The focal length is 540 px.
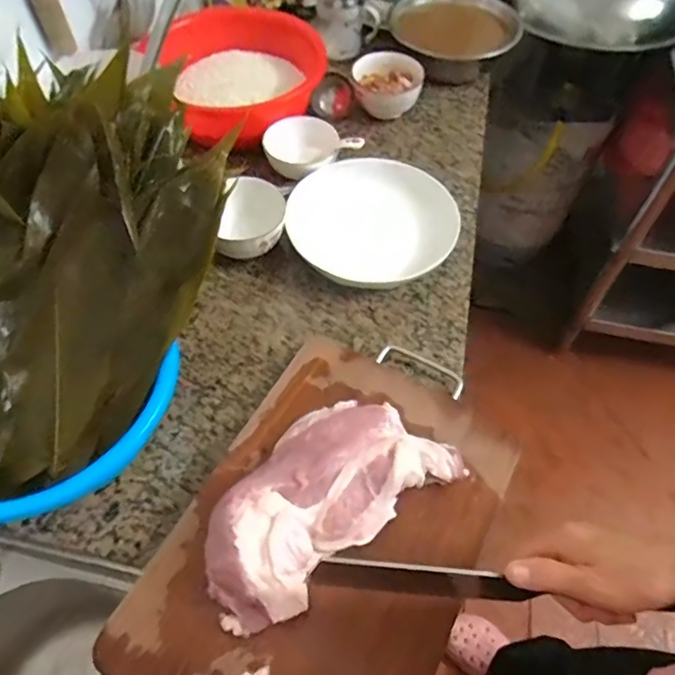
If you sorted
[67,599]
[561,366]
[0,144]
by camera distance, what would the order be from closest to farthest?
[0,144] → [67,599] → [561,366]

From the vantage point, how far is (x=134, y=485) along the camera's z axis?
548 mm

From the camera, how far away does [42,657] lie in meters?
0.619

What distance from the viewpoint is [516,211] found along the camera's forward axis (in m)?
1.533

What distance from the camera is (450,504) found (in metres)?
0.528

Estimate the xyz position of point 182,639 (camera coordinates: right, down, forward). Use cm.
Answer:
(-12.9, 25.1, 45.0)

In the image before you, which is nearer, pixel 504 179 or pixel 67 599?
pixel 67 599

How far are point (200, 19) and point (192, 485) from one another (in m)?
0.743

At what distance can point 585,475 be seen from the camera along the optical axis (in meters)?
1.409

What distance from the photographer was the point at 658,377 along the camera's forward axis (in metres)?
1.551

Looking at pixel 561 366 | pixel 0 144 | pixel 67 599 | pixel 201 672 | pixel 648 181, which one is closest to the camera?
pixel 201 672

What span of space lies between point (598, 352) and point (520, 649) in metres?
0.985

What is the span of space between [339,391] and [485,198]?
112.1 cm

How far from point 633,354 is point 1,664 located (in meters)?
1.529

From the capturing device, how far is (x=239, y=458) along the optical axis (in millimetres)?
543

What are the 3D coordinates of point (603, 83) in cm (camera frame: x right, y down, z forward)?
(58.6, -56.0, 119.2)

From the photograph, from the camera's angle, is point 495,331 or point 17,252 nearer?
point 17,252

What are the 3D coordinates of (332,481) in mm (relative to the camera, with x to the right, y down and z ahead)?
(-5, 133, 498)

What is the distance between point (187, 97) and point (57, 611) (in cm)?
72.0

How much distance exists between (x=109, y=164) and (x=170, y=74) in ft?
0.410

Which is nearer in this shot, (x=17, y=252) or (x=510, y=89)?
(x=17, y=252)

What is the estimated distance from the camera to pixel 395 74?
894 millimetres

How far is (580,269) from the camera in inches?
62.69
